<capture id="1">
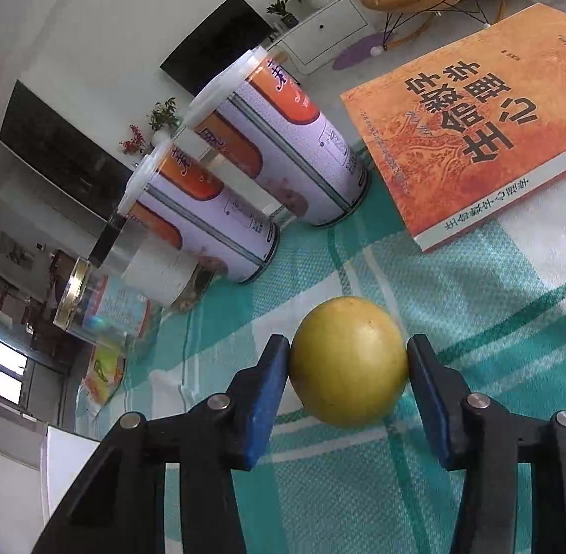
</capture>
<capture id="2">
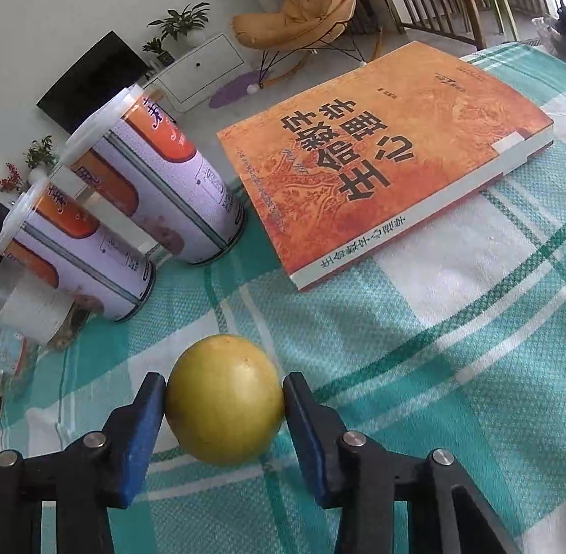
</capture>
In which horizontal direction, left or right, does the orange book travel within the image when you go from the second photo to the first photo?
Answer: right
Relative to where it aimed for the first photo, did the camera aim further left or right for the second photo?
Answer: right
